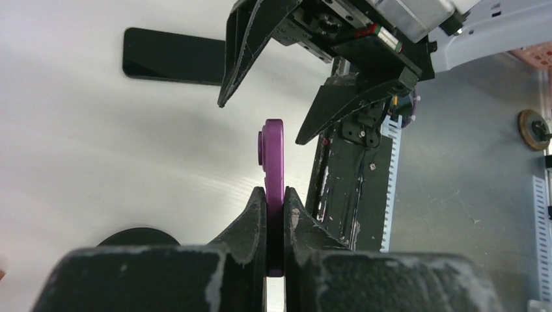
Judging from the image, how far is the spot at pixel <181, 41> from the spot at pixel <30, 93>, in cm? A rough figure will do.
approx. 19 cm
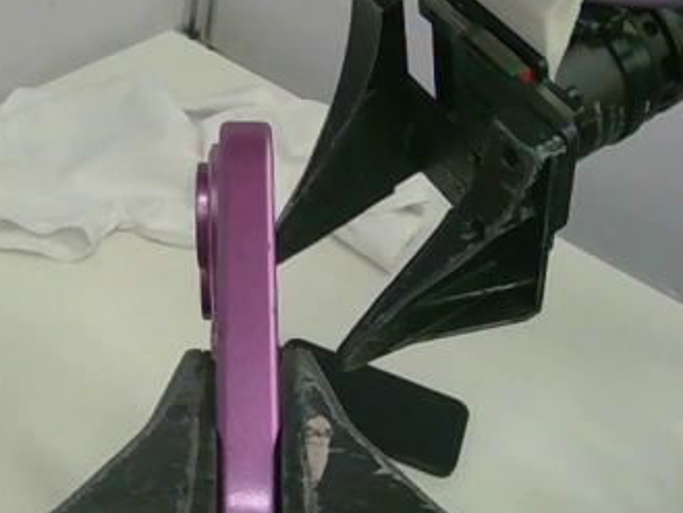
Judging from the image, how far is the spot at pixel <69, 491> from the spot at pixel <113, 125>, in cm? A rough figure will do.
approx. 37 cm
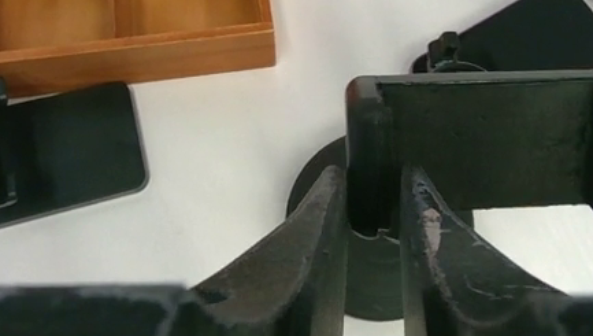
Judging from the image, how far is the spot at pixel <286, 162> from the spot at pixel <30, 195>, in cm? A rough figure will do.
approx. 14 cm
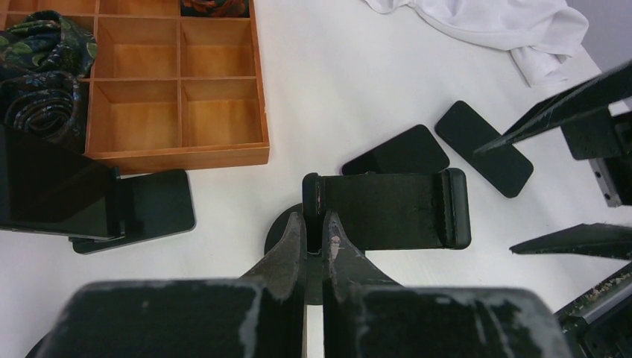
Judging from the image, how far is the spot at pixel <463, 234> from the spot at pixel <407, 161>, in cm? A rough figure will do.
approx. 28 cm
